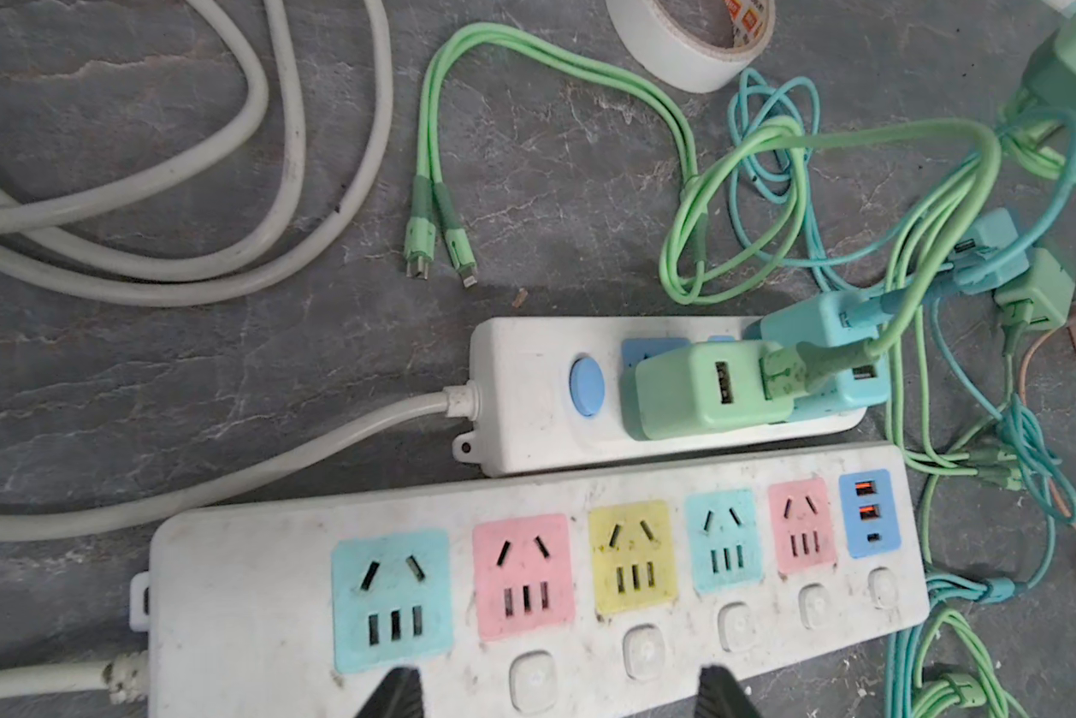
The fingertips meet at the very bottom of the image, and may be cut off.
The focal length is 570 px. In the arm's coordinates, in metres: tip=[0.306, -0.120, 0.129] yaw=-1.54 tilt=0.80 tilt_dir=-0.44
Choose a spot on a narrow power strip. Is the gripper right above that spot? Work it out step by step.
Narrow power strip: pixel (558, 594)
Spot straight below the gripper: (430, 622)
Offset right in the image ≈ 0.042 m
Offset up in the image ≈ 0.006 m
Image right, in the arm's axes = (cos(yaw), sin(yaw)) = (cos(-1.54), sin(-1.54)) = (0.031, -1.000)
Image up, in the arm's axes = (-sin(yaw), cos(yaw)) = (1.000, 0.031)
Move = offset right * image right + offset up * image up = 0.042 * (0.031, -1.000) + 0.006 * (1.000, 0.031) = (0.007, -0.042) m
New position = tip + move = (0.306, -0.120) + (0.007, -0.042) = (0.313, -0.162) m
Length of the move = sqrt(0.007^2 + (-0.042)^2) = 0.043 m
Lined up (within 0.02 m)? 0.043 >= 0.02, so no
